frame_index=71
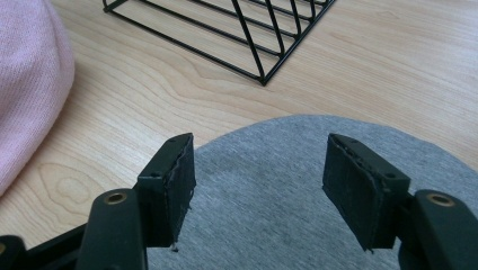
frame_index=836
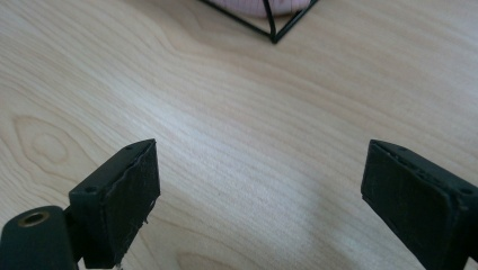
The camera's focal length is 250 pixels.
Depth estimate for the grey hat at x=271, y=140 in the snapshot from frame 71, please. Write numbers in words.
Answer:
sixteen centimetres
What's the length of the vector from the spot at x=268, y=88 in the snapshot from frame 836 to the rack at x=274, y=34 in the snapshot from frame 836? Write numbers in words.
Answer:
four centimetres
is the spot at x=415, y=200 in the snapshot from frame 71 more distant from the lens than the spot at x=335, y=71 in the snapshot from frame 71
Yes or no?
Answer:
no
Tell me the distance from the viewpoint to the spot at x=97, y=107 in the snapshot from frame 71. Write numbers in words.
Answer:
eighteen centimetres
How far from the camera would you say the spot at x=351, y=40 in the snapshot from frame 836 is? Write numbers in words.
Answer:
sixteen centimetres
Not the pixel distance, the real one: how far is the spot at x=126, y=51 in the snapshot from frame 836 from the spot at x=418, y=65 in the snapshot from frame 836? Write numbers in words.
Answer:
nineteen centimetres
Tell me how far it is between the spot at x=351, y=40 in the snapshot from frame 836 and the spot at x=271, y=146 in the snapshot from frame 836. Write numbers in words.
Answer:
ten centimetres
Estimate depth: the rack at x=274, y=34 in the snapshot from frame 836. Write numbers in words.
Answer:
sixteen centimetres
